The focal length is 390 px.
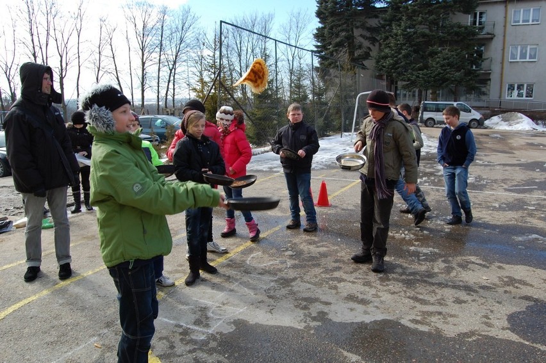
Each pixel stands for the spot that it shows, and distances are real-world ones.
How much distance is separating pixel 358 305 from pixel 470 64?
127 ft

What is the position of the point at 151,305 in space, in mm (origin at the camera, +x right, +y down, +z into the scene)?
(-774, 793, 2506)

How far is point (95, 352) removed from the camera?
9.72 ft

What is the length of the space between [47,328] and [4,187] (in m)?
8.36

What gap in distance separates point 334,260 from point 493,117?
109 feet

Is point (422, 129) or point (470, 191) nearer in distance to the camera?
point (470, 191)

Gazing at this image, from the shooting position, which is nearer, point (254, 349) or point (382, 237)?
point (254, 349)

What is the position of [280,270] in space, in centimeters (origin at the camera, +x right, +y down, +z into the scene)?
(8, 101, 444)

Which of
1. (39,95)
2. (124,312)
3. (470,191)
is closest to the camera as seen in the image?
(124,312)

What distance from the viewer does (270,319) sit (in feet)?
11.1

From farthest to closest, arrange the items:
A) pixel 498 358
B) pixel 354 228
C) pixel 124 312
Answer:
pixel 354 228 → pixel 498 358 → pixel 124 312

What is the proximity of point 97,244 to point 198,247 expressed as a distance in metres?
2.05

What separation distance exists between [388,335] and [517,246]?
10.1 ft

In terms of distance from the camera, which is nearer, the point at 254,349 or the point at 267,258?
the point at 254,349

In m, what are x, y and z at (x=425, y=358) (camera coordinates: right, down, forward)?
(1.10, 1.27, 2.83)

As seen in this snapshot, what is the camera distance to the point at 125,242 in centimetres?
229

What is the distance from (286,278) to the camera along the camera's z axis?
4215 millimetres

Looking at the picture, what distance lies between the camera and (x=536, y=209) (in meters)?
6.90

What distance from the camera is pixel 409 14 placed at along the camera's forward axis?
3597 cm

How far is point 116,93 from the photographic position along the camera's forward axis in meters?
2.39

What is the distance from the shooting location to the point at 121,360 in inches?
95.8

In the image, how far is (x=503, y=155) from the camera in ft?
45.9

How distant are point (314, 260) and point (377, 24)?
41.0 metres
